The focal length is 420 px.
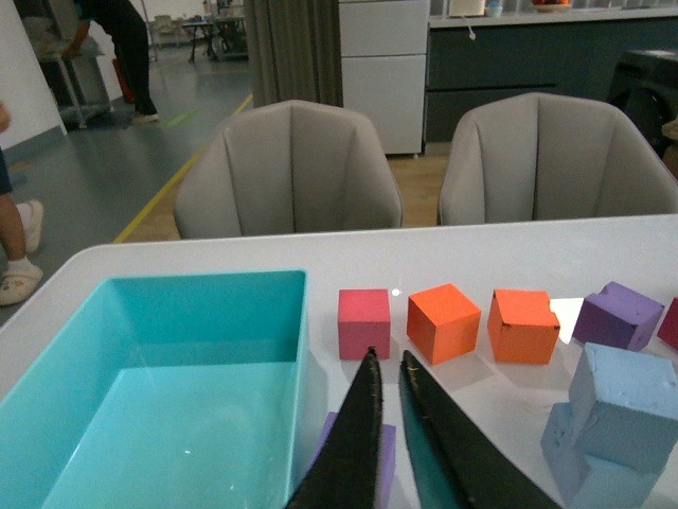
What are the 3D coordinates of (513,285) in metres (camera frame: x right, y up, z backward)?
(0.252, -0.036, -0.611)

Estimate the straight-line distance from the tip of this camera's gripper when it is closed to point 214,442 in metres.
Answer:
0.375

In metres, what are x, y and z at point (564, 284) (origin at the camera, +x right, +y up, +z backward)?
(0.325, -0.035, -0.606)

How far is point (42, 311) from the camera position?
0.621 meters

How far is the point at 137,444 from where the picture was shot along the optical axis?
0.418 metres

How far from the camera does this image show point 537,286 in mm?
604

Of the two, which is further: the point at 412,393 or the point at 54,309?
the point at 54,309

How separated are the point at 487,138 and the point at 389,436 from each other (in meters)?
0.959

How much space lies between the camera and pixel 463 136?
0.935 m

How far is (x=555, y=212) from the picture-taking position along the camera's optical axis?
942mm

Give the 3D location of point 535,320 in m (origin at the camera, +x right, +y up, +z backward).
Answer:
(0.209, -0.064, -0.447)

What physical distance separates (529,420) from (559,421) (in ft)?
0.244

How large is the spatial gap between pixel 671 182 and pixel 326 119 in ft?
2.313

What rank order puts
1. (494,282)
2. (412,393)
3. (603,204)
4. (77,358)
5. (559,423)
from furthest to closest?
1. (603,204)
2. (494,282)
3. (77,358)
4. (559,423)
5. (412,393)

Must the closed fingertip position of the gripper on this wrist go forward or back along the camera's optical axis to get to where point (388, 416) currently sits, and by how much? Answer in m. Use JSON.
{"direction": "back", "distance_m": 0.026}

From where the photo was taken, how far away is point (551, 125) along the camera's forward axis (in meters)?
0.923

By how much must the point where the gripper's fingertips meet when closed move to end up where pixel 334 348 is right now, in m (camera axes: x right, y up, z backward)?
(-0.015, -0.086, -0.419)

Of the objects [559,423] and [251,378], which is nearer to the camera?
[559,423]

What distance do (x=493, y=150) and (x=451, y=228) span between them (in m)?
0.278

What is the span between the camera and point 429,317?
1.513ft

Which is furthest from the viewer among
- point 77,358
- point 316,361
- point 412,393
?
point 316,361

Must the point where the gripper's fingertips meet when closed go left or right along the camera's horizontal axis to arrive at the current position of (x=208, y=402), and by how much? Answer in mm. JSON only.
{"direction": "left", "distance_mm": 151}

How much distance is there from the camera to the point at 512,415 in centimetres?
42.4

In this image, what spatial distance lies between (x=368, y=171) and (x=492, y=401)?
0.581 m

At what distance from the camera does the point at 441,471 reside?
0.215 ft

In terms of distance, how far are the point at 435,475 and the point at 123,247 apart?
32.19 inches
